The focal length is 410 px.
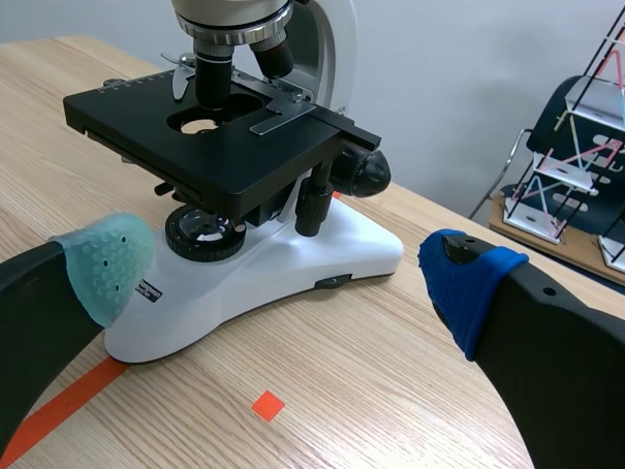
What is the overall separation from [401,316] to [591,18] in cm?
123.3

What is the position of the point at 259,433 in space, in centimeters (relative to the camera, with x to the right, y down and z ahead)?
(-3.9, 14.9, 30.1)

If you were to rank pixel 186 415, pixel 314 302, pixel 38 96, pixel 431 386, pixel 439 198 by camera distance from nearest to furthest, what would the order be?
pixel 186 415 < pixel 431 386 < pixel 314 302 < pixel 38 96 < pixel 439 198

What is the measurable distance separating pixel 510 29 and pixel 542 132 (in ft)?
1.124

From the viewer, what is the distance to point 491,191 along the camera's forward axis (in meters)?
1.328

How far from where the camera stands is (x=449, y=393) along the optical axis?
1.180 ft

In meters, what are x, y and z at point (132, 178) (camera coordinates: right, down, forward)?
(-0.223, -0.070, 0.501)

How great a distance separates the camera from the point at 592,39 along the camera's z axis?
1.163m

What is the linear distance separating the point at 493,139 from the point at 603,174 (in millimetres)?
413

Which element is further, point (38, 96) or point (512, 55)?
point (512, 55)

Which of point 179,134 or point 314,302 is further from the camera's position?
point 314,302

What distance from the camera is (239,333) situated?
14.32 inches

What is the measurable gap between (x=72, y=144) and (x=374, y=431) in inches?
19.82

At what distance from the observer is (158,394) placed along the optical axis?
1.013 ft

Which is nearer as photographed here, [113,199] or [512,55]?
[113,199]

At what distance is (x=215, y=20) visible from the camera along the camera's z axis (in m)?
0.212

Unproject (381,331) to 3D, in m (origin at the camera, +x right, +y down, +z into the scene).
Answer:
(0.068, 0.095, 0.397)

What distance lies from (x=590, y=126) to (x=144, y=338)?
117.3 cm

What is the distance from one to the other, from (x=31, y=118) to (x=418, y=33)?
111.9 cm

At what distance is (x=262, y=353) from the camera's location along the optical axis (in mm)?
353

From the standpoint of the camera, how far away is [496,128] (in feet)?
4.530

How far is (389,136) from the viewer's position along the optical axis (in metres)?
1.476

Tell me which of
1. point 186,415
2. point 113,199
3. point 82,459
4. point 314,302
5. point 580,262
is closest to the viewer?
point 82,459
